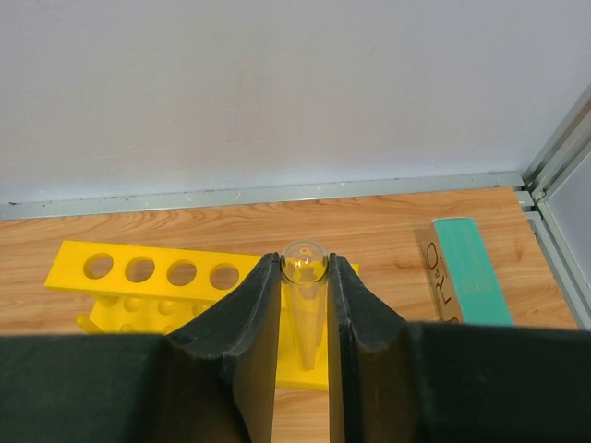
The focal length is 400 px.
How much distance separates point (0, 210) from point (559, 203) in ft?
2.098

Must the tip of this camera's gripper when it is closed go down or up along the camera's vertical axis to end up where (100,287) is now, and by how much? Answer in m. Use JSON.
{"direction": "down", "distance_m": 0.031}

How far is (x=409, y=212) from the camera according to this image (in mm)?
433

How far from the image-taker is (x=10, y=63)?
1.028ft

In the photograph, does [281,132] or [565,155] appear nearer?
[281,132]

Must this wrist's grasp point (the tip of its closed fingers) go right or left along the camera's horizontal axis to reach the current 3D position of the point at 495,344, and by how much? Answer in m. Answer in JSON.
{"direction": "right", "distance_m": 0.021}

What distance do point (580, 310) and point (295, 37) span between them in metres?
0.377

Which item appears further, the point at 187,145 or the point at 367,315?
the point at 187,145

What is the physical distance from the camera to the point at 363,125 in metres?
0.398

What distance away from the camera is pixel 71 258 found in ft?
0.980

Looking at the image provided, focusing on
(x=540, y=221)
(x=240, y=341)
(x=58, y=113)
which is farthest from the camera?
(x=540, y=221)

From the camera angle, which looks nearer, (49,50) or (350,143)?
(49,50)

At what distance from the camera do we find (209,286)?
0.942ft

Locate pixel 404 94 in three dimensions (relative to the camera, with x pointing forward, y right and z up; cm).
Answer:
(37.0, 10.2, 12.0)

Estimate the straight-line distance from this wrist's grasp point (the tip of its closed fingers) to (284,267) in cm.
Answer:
1.1

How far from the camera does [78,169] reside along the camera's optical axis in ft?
1.370

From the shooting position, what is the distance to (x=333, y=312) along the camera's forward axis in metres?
0.091

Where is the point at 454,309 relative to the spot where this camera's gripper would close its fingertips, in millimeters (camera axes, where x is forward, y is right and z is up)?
(187, 140, -58)

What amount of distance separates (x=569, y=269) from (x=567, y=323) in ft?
0.277

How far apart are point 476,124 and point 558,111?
0.085 metres

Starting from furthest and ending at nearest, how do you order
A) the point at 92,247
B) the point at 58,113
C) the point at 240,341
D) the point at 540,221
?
the point at 540,221, the point at 58,113, the point at 92,247, the point at 240,341

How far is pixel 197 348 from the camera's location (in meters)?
0.069

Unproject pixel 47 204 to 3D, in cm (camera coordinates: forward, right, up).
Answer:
(45.0, -28.1, 1.9)

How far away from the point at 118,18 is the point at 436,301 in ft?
1.174

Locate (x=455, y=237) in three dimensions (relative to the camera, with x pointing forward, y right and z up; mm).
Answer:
(361, 147, -15)

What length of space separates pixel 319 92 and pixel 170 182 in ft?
0.650

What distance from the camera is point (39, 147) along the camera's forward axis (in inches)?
15.26
